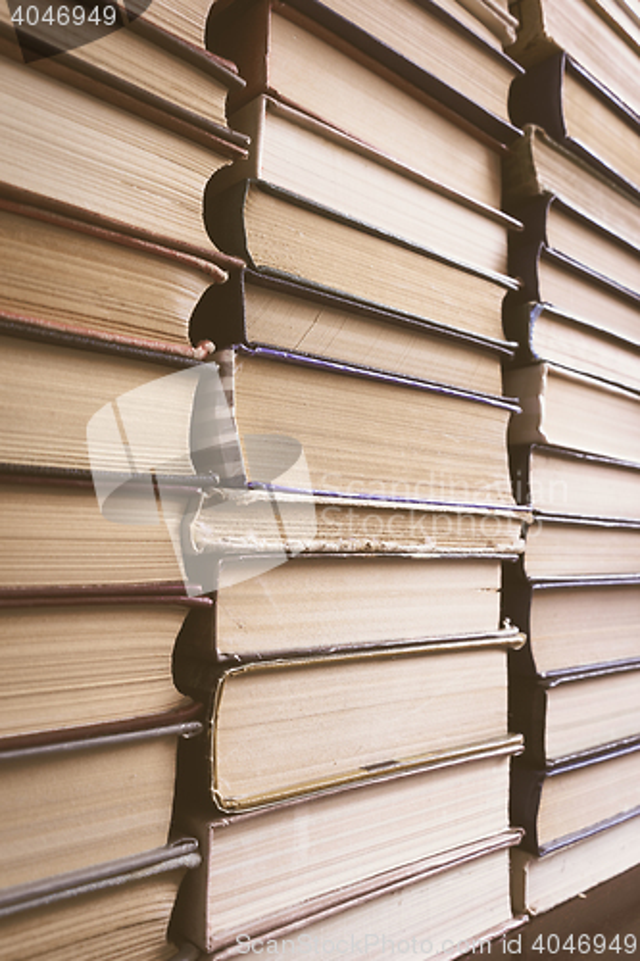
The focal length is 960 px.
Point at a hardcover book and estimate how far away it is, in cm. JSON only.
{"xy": [344, 714], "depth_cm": 31.6}
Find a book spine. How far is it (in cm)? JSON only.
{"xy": [527, 804], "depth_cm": 37.2}
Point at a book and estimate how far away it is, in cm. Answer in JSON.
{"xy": [331, 846], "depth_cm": 30.8}
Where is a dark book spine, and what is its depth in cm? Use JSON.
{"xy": [529, 715], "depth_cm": 37.9}
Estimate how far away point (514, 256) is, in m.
0.395
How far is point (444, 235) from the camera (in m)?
0.360
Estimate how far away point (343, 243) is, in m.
0.324
